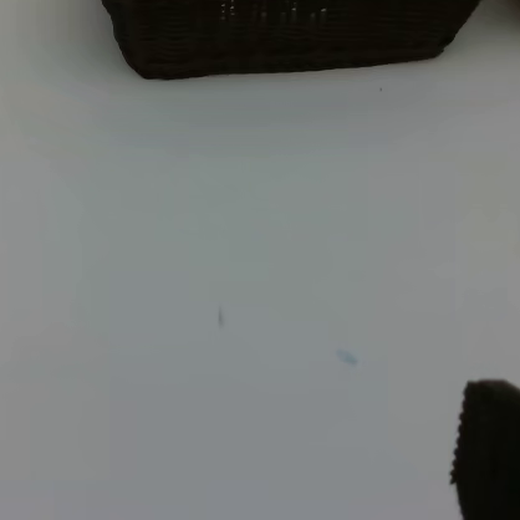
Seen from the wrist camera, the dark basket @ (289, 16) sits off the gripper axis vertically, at 0.8cm up.
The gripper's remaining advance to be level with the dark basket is 40.2cm.
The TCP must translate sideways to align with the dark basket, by 5.9cm to the right.
